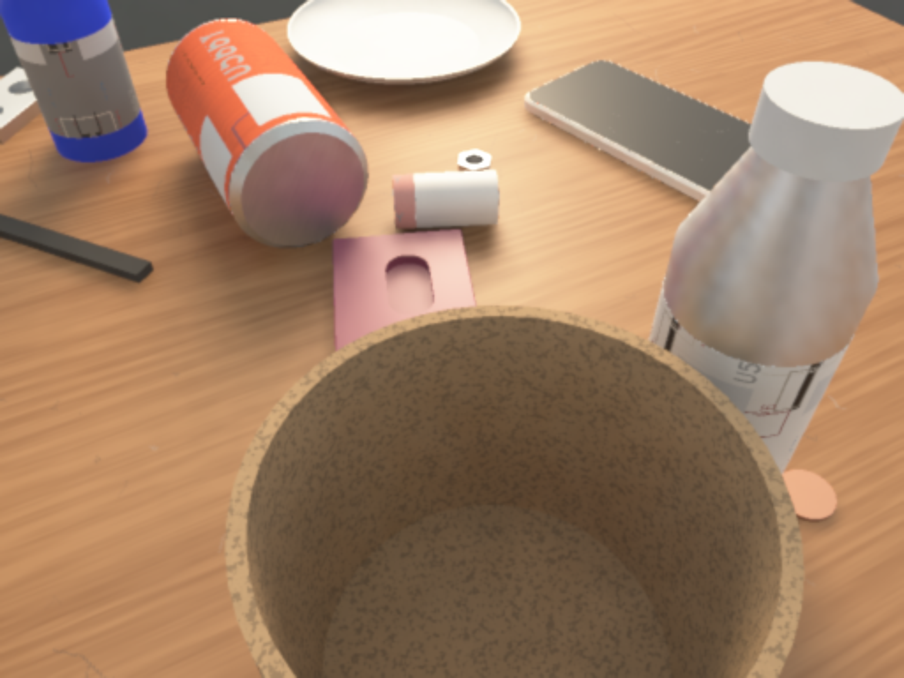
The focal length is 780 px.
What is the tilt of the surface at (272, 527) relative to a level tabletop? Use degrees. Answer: 89°
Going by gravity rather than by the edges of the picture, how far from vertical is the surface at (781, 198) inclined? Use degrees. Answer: 23°
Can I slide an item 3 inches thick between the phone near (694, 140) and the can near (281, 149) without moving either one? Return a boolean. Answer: True
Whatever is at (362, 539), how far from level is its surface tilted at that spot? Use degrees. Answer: 80°
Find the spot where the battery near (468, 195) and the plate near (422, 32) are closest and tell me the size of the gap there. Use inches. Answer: 4 inches
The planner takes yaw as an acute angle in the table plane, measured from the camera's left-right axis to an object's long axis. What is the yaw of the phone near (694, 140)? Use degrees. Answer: 48°
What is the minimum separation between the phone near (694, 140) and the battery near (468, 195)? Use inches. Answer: 3 inches
